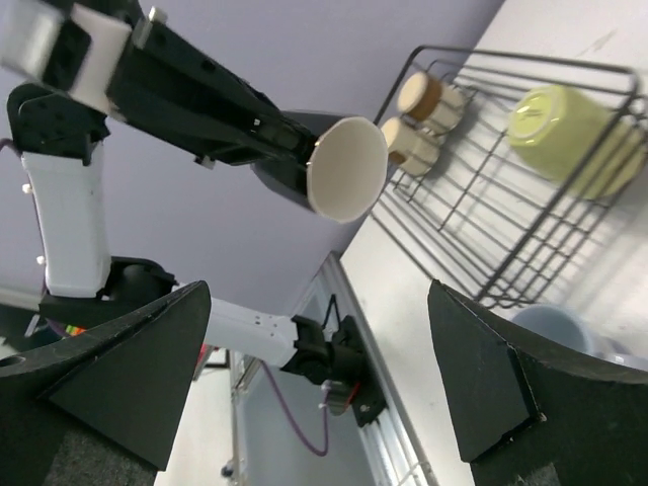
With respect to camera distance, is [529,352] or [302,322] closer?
[529,352]

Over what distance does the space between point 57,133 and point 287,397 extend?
2.364 ft

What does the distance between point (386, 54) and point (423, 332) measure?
1.597ft

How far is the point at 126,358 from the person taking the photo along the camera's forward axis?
9.0 centimetres

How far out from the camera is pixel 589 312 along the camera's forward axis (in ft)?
1.294

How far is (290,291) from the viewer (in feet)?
3.104

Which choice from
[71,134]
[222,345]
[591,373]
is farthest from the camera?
[222,345]

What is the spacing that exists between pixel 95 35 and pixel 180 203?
550mm

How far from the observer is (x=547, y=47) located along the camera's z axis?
55.4cm

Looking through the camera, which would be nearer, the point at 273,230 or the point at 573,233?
the point at 573,233

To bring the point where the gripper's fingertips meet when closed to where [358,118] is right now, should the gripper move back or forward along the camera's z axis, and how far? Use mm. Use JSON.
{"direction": "forward", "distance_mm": 143}

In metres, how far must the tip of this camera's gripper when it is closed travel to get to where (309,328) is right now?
0.506

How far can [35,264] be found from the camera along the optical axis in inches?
30.93

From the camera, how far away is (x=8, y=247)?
0.756m

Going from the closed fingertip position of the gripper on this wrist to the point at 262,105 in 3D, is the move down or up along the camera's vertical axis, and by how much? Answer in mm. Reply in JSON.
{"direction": "up", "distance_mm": 113}

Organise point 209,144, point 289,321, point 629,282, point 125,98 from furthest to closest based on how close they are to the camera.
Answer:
point 289,321
point 629,282
point 209,144
point 125,98

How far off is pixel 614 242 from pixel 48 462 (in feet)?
1.537

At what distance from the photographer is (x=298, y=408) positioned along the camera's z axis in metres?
0.831

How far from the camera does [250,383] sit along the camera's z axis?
111.2cm

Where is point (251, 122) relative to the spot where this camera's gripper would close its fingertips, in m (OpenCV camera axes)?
(-0.051, -0.101, 0.127)

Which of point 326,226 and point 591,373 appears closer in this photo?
point 591,373

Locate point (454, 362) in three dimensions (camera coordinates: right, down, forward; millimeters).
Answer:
(36, 36, 117)

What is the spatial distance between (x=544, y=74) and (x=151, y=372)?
61.6cm

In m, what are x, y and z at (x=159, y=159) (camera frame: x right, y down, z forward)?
(-0.312, -0.147, 0.717)

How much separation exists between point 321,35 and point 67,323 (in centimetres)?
57.0

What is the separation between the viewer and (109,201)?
73.9 centimetres

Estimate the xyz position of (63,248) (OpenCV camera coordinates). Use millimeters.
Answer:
(-279, 8, 409)
